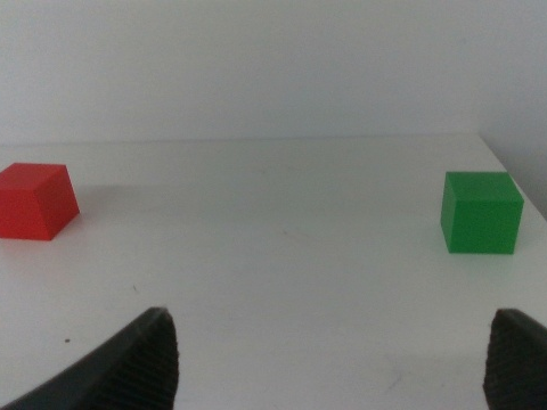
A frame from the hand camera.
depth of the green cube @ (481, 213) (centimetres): 39.2
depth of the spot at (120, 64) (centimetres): 61.0
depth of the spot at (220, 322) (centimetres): 35.8
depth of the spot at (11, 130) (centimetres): 65.8
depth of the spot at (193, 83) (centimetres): 61.4
